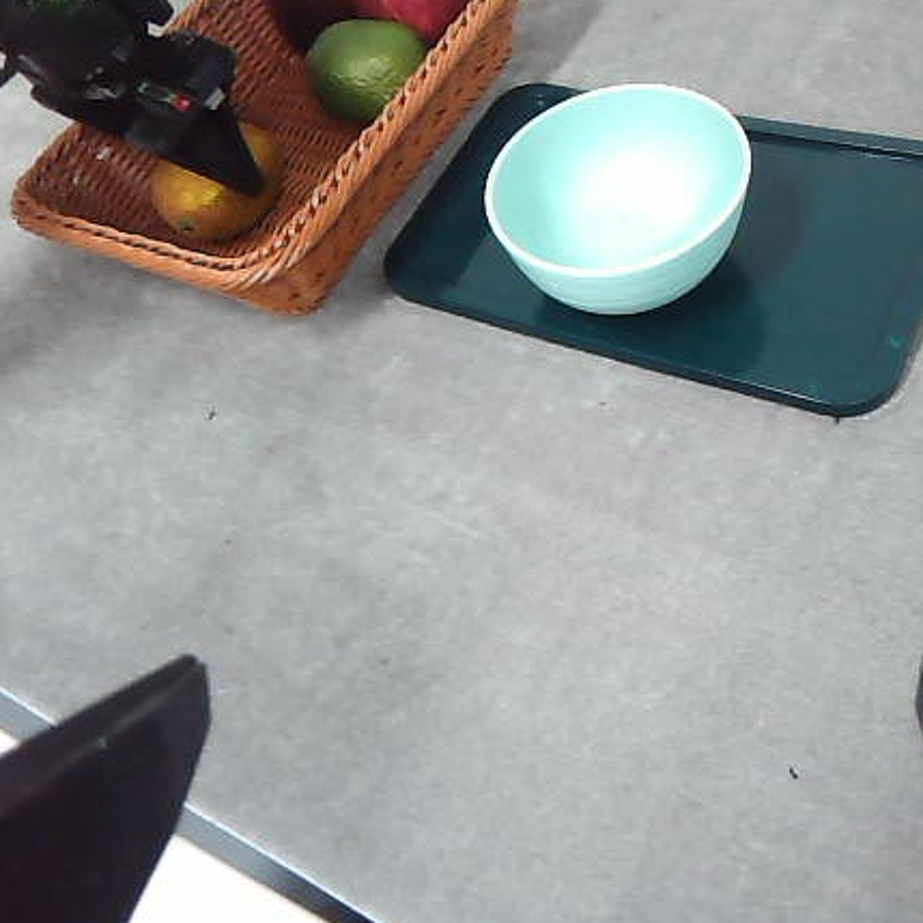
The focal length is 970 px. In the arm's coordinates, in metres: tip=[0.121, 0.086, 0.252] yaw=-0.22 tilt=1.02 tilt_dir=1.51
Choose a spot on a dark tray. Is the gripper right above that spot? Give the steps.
Dark tray: pixel (870, 261)
Where the gripper would land: below the picture
Gap right in the picture ≈ 0.088 m
Gap up in the picture ≈ 0.287 m
Picture right, in the arm's axes = (cos(yaw), sin(yaw)) = (cos(-0.22), sin(-0.22)) = (0.976, -0.218)
Picture up, in the arm's axes = (-sin(yaw), cos(yaw)) = (0.218, 0.976)
Move = gap right · picture right + gap up · picture up = 0.088 · (0.976, -0.218) + 0.287 · (0.218, 0.976) = (0.148, 0.261) m
Goal = tip + move = (0.121, 0.086) + (0.148, 0.261) = (0.269, 0.347) m
Length of the move = √(0.148² + 0.261²) = 0.300 m
Lined up (within 0.02 m)? 0.300 ≥ 0.02, so no
